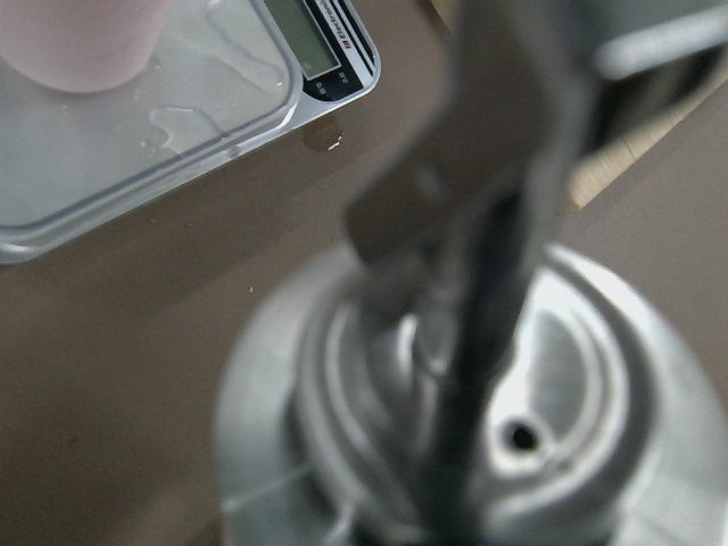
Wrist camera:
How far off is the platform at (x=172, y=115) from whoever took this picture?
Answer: 21.0 centimeters
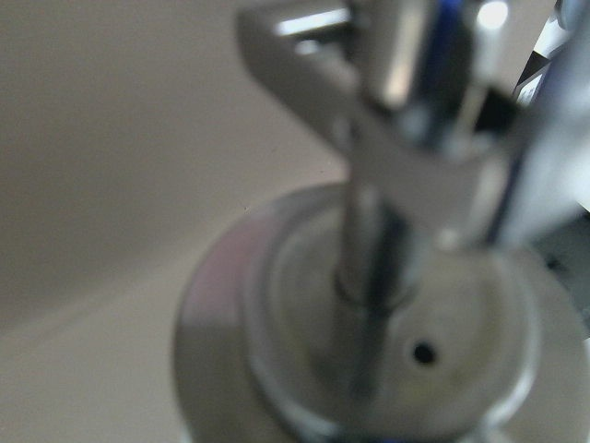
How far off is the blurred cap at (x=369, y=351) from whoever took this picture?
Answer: 14.7 centimeters
